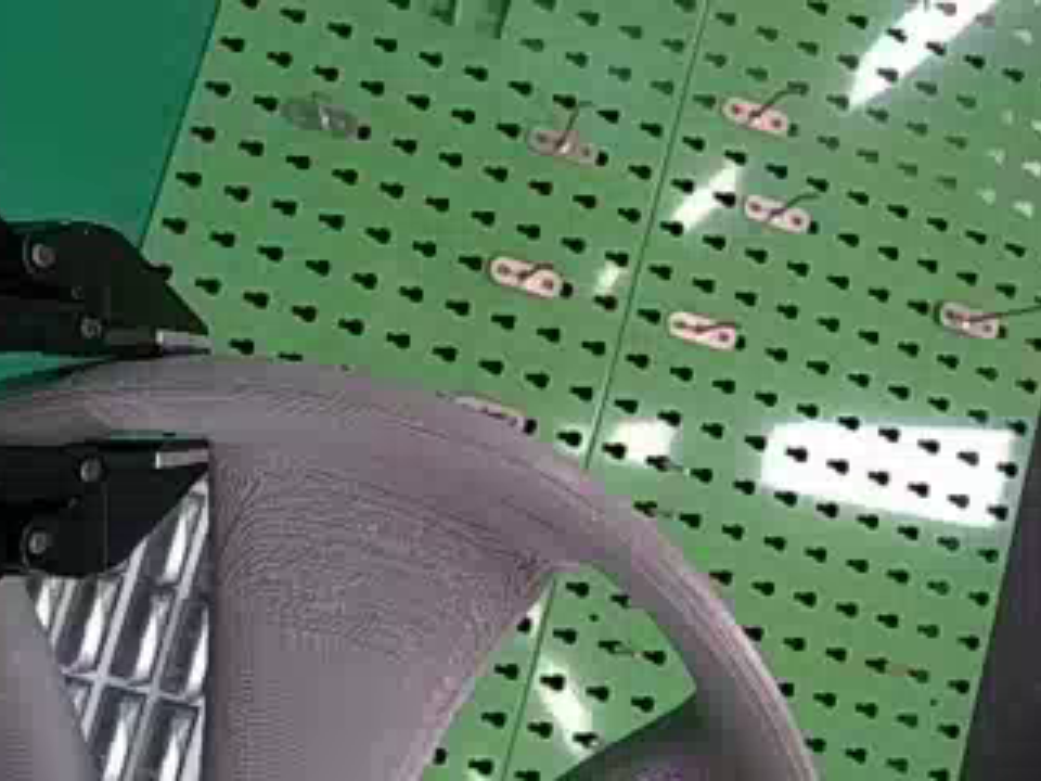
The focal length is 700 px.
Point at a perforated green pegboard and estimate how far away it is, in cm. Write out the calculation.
Location: (814, 450)
Endpoints: (159, 207), (1038, 402)
Span in the image = sqrt((1038 - 159)**2 + (402 - 207)**2) = 900 px
Real span ~ 97.5 cm
Depth = focal length * real span / span in the image = 700 * 97.5 / 900 = 75.8 cm
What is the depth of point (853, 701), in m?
0.752
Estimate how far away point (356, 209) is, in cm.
72.0
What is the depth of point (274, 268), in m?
0.708
